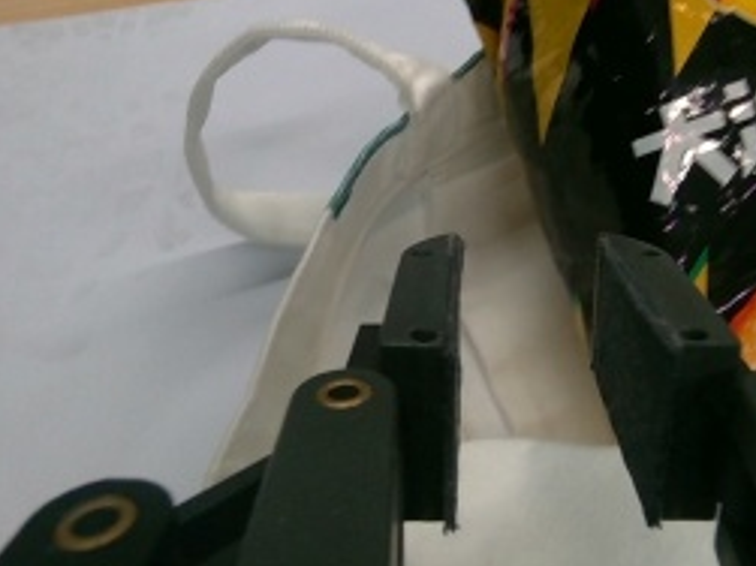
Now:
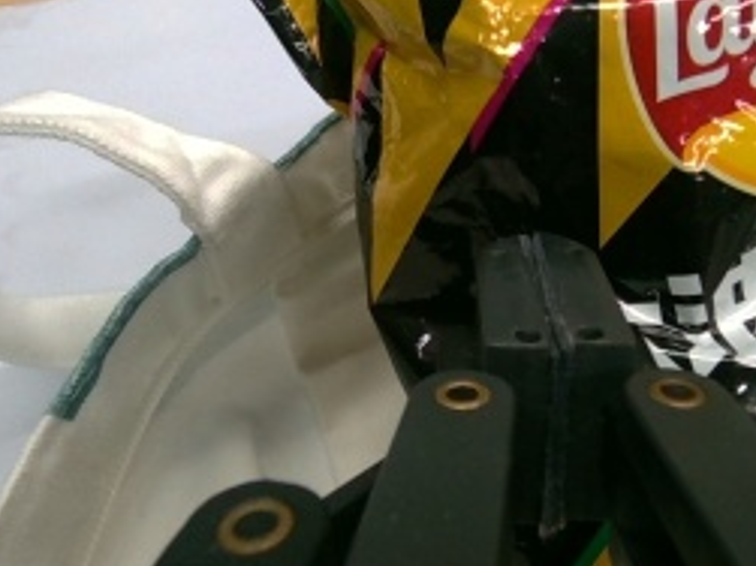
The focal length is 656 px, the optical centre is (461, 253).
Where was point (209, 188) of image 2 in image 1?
[417, 81]
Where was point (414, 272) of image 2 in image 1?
[565, 132]
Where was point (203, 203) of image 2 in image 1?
[414, 90]
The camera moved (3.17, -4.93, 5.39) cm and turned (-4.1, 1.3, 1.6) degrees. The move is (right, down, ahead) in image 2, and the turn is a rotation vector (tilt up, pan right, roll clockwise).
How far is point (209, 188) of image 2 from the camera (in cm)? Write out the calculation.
Same point in image 1: (417, 81)
Lens distortion: small
Without the rotation = (417, 81) rotated by (4.1, -1.3, -1.6) degrees = (395, 31)
Shift in x = 395 - 209 = 186 px
Pixels from centre = 395 - 461 = -66 px
Depth = (focal length · move right - pixels from centre · move ahead) / shift = (656 · 3.17 - (-66) · 5.39) / 186 = (2079.52 - (-355.74)) / 186 = 2435.26 / 186 = 13.1 cm
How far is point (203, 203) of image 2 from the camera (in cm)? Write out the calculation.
Same point in image 1: (414, 90)
Lens distortion: small
Without the rotation = (414, 90) rotated by (4.1, -1.3, -1.6) degrees = (393, 40)
Shift in x = 393 - 203 = 190 px
Pixels from centre = 393 - 461 = -68 px
Depth = (focal length · move right - pixels from centre · move ahead) / shift = (656 · 3.17 - (-68) · 5.39) / 190 = (2079.52 - (-366.52)) / 190 = 2446.04 / 190 = 12.9 cm
